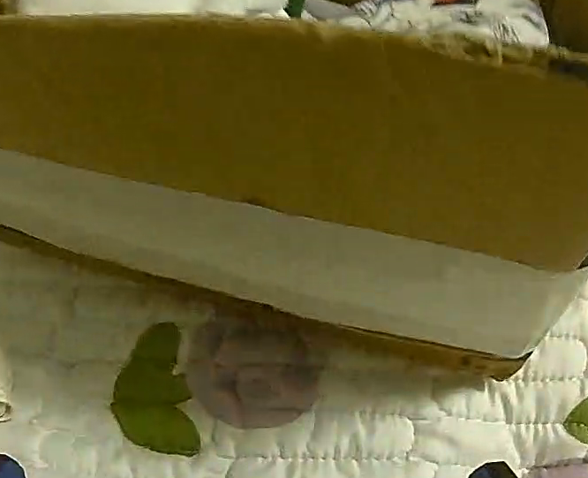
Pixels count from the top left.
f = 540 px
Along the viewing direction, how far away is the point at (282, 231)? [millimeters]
around 124 mm
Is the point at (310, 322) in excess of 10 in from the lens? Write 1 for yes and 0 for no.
0
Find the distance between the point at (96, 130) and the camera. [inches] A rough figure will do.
around 5 in
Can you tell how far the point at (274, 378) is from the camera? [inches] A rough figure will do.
around 7 in
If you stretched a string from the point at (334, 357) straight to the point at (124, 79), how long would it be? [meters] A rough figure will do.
around 0.11 m
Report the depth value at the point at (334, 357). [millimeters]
around 167 mm
